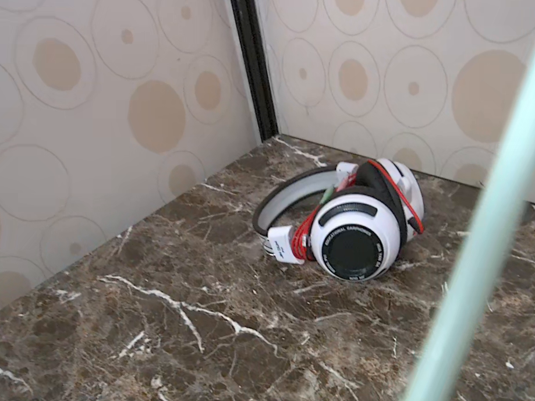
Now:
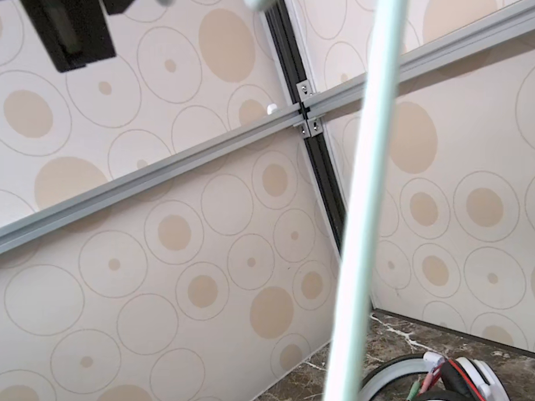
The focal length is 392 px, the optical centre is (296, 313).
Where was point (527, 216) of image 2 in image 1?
[465, 0]
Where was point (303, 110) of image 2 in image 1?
out of view
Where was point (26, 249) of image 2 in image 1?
out of view
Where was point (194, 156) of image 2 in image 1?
out of view
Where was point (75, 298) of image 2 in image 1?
out of view
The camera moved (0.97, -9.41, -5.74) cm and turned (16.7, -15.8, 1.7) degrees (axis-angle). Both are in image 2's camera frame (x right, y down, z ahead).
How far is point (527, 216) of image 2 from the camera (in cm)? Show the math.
In image 1: (465, 0)
Lens distortion: small, but non-square pixels can throw off triangulation
Depth ≈ 53.7 cm
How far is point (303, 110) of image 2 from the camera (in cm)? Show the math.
In image 1: out of view, so can't triangulate
Depth ≈ 74.5 cm
